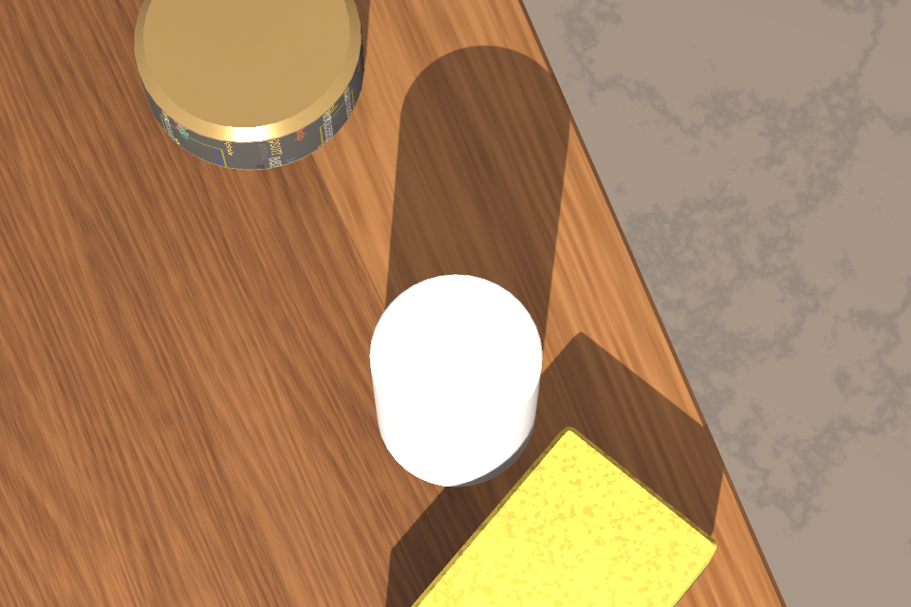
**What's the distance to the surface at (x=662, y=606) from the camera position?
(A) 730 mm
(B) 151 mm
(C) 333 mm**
(A)

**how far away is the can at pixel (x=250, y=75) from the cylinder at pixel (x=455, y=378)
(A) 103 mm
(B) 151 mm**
(B)

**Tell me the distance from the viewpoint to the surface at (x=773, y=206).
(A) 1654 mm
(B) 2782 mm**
(A)

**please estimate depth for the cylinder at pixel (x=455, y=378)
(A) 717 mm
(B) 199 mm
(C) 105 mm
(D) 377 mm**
(A)

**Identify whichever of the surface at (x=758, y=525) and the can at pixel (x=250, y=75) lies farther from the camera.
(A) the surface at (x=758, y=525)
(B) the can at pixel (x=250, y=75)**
(A)

